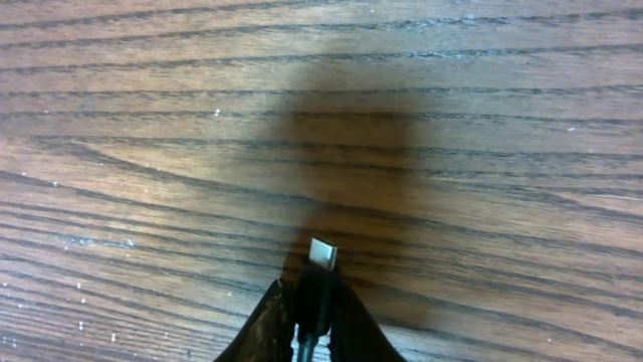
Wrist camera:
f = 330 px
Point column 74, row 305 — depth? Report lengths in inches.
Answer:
Approx. 4 inches
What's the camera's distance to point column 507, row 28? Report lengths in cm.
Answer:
Approx. 8 centimeters
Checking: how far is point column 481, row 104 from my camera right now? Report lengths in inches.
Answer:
Approx. 3 inches
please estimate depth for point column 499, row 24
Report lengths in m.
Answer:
Approx. 0.08 meters
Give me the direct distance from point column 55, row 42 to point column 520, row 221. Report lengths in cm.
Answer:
Approx. 14 centimeters
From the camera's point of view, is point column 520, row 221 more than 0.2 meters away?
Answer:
No
